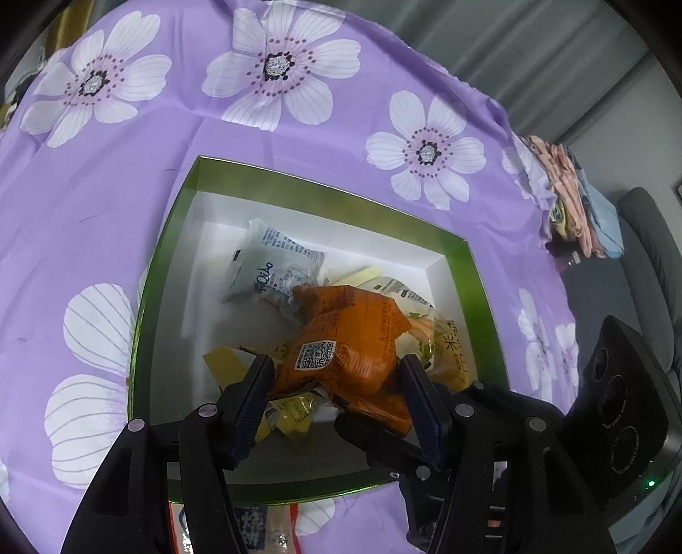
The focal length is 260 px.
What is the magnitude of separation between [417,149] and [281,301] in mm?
384

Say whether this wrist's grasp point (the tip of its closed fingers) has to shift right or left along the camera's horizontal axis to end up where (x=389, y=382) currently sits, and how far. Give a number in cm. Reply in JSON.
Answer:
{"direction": "right", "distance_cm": 2.2}

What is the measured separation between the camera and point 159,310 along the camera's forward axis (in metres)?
0.121

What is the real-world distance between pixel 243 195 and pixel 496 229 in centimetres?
50.6

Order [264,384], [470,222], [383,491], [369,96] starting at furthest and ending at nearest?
[470,222] → [369,96] → [383,491] → [264,384]

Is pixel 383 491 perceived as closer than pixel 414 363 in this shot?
No

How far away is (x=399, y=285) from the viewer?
209 millimetres

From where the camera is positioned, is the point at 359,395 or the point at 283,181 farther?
the point at 283,181

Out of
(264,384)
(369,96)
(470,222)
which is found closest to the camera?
(264,384)

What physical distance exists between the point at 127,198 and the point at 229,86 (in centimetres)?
22.9

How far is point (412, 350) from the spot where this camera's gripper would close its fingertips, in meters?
0.064

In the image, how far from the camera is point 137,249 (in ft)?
0.523

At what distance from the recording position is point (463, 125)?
1.252 feet

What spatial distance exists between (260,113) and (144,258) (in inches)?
11.15

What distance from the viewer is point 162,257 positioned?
115 millimetres

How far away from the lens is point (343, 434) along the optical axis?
4.41 inches

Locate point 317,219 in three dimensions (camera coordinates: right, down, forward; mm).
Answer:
(-18, -60, 215)

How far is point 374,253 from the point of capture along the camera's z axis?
0.882ft

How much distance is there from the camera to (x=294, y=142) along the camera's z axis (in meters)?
0.323

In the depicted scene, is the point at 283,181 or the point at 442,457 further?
the point at 283,181

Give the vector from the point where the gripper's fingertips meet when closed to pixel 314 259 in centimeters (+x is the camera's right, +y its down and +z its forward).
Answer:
(-1.7, -5.7, 5.4)

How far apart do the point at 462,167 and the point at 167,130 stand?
49.1 centimetres

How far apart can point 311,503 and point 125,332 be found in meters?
0.178

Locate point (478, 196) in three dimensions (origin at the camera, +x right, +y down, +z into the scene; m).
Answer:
(0.285, -0.191, 0.455)

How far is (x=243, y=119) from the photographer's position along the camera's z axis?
0.309 meters

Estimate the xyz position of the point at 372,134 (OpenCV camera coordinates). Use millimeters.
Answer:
(55, -254, 372)

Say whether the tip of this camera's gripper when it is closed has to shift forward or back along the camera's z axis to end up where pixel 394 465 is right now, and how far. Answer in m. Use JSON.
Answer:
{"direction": "back", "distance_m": 0.036}
